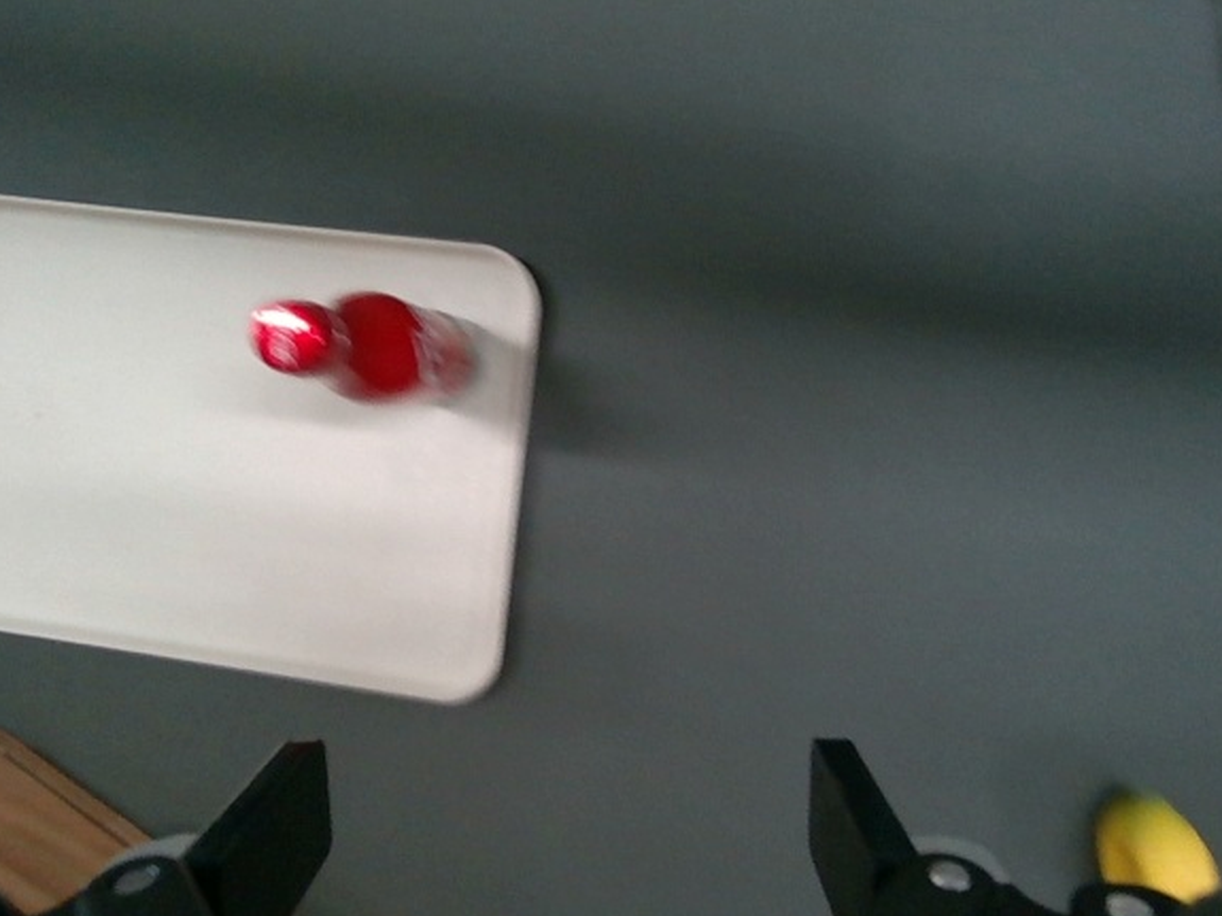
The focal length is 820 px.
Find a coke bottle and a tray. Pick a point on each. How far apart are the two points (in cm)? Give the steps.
Coke bottle: pixel (358, 347), depth ≈ 34.6 cm
Tray: pixel (179, 498), depth ≈ 49.9 cm
Gap across the image ≈ 17.2 cm
Depth gap = 49.9 − 34.6 = 15.3 cm
Distance = √(gap across the image² + depth gap²) = √(17.2² + 15.3²) = 23.0 cm
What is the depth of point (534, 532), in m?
0.485
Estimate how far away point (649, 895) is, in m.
0.498
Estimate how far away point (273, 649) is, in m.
0.502
